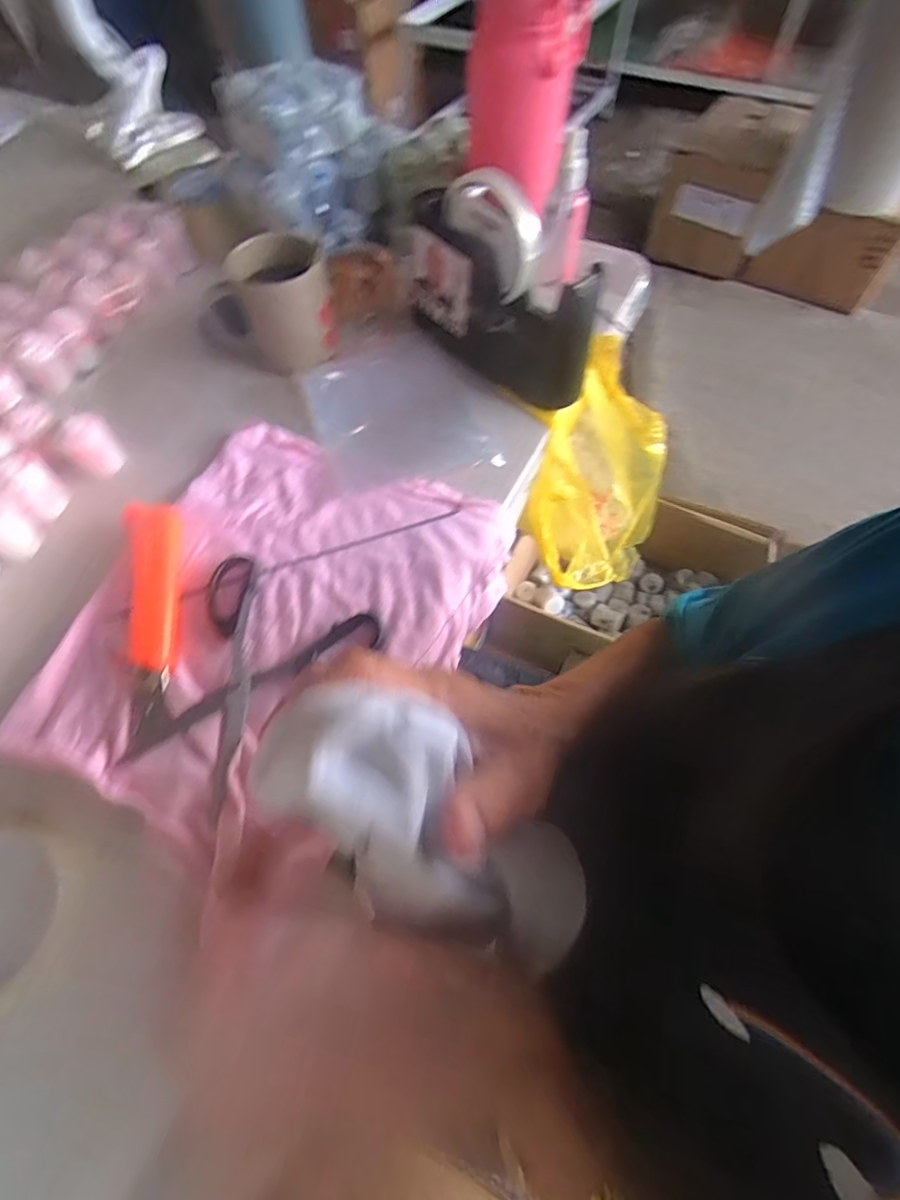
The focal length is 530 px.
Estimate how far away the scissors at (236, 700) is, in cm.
33.1
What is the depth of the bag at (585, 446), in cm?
48.4
